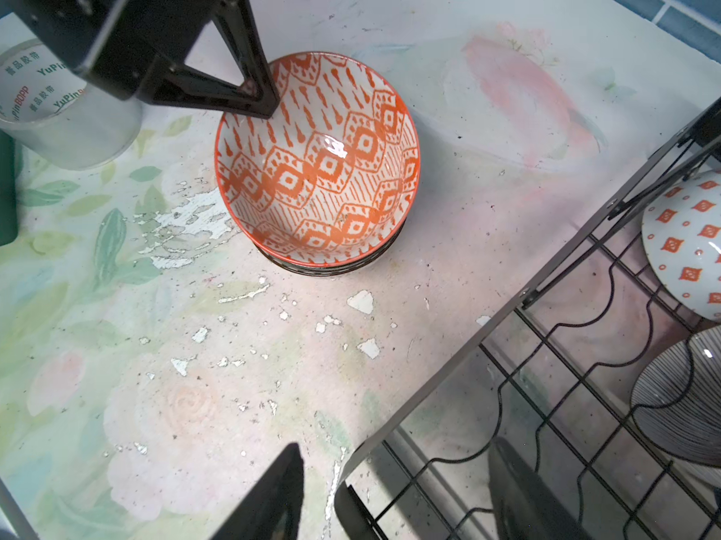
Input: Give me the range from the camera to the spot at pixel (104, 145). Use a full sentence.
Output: The distance from the camera to the spot at pixel (104, 145) is 30 centimetres.
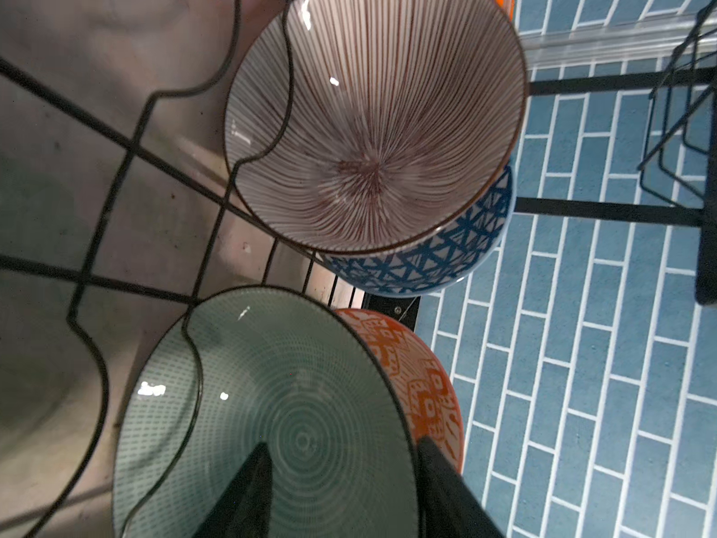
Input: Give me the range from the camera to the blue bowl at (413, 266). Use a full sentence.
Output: The distance from the camera to the blue bowl at (413, 266) is 17 centimetres.
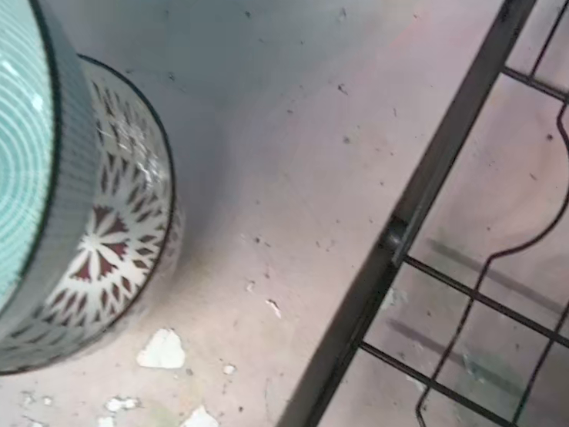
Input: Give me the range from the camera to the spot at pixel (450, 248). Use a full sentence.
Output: The distance from the camera to the spot at pixel (450, 248) is 23 centimetres.
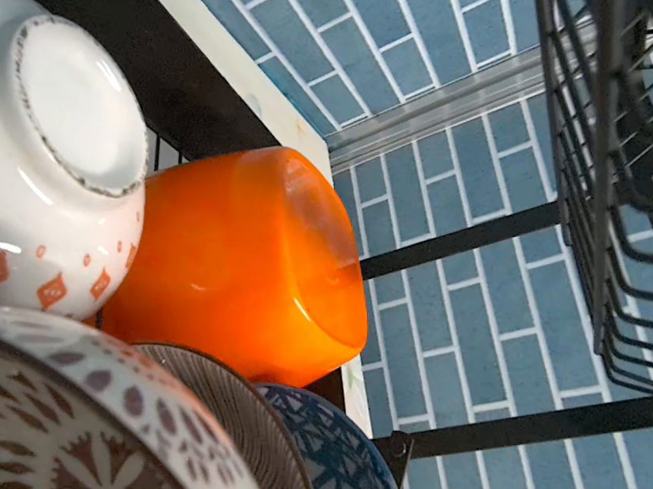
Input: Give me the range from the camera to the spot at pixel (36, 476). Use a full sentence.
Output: The distance from the camera to the spot at pixel (36, 476) is 12 centimetres.
